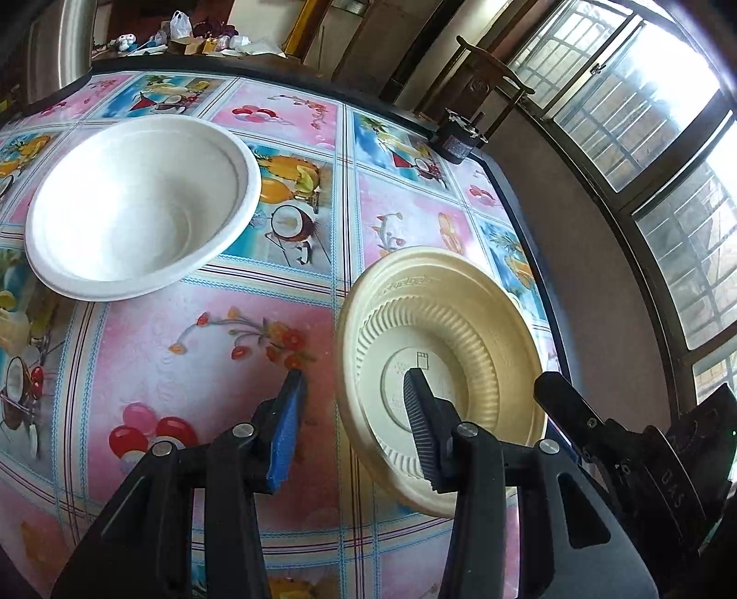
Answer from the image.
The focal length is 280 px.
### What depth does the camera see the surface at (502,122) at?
I'd estimate 1.080 m.

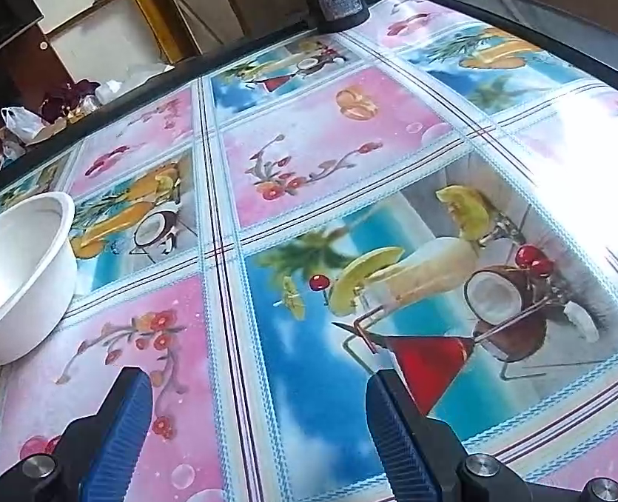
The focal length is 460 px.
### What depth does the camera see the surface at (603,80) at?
I'd estimate 0.220 m.

